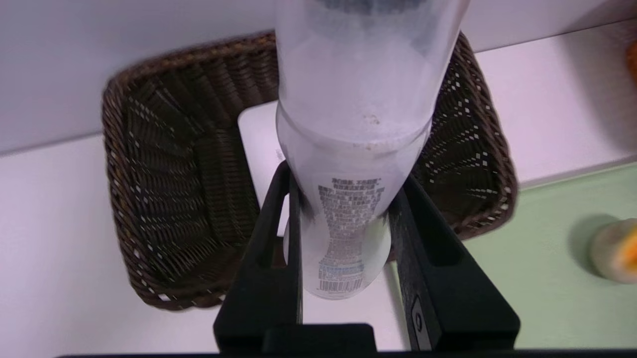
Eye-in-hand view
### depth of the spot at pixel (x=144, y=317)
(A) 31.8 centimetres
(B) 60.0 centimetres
A

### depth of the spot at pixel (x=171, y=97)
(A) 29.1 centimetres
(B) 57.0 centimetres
A

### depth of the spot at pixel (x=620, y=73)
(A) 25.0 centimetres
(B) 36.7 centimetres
B

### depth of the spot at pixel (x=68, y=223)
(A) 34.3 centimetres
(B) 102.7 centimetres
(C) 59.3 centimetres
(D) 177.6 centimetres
A

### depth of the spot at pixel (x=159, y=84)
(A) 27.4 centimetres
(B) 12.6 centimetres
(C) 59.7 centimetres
A

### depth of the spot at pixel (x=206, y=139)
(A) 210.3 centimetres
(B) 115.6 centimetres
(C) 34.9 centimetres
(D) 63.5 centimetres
C

